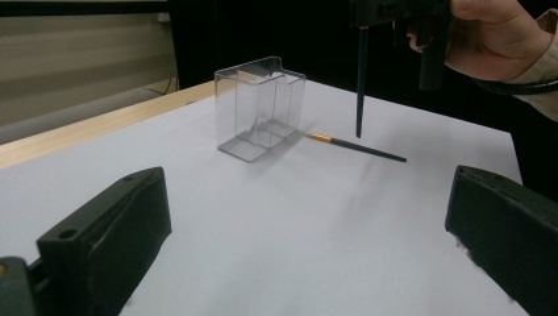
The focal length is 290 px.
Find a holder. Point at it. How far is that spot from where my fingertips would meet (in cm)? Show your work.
Where the fingertips would meet: pixel (303, 177), depth ≈ 11.4 cm
Holder: pixel (261, 108), depth ≈ 32.5 cm
Forward = object depth - fingertip depth = 32.5 - 11.4 = 21.1 cm
Right of the fingertips ≈ -3.0 cm
Down from the fingertips ≈ -6.4 cm
Straight-line distance = sqrt(forward^2 + right^2 + down^2) = sqrt(21.1^2 + (-3.0)^2 + (-6.4)^2) = 22.3 cm
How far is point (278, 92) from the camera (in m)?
0.343
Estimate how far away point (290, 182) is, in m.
0.330
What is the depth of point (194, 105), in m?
0.481
